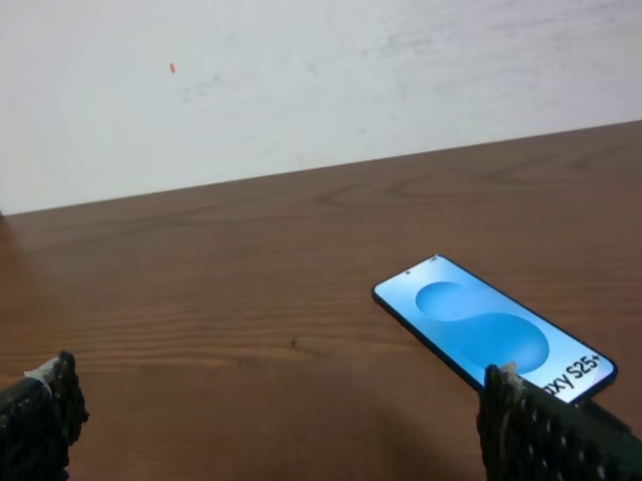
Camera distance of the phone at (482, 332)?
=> Roughly 29.6 centimeters
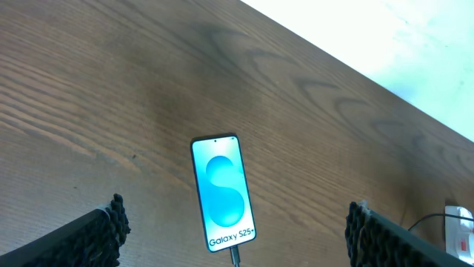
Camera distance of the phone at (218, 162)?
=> Roughly 35.5 centimeters
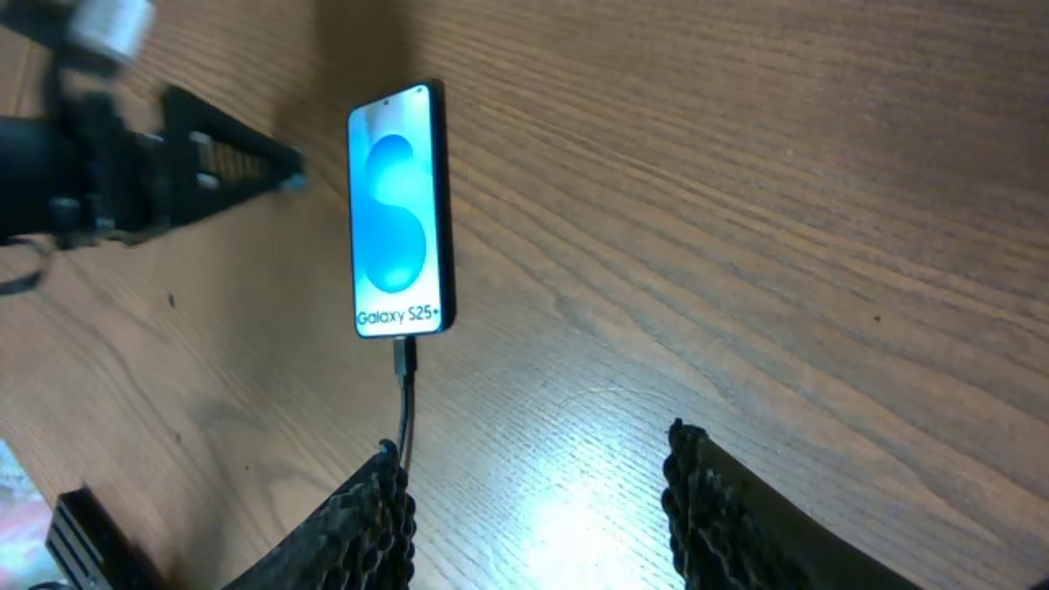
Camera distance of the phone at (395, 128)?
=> Roughly 34.0 centimeters
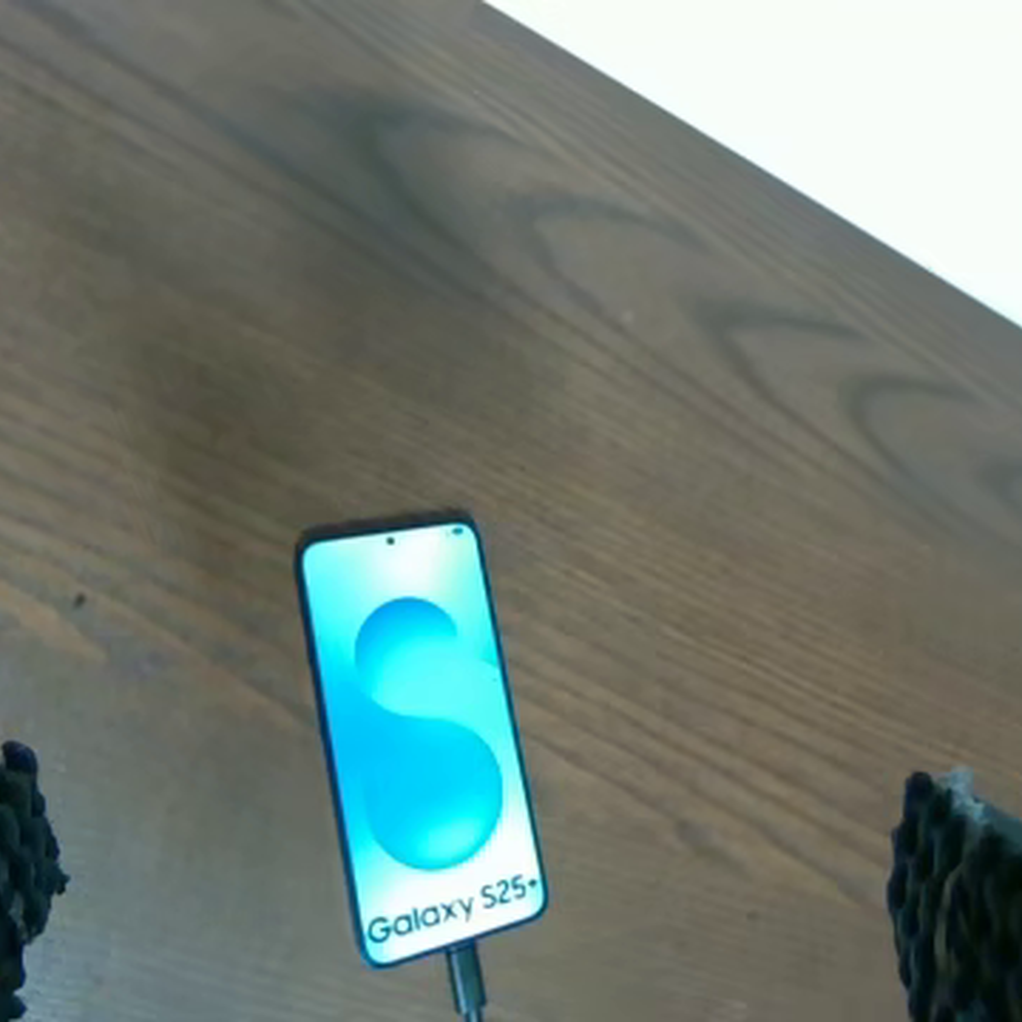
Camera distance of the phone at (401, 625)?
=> Roughly 35.4 centimeters
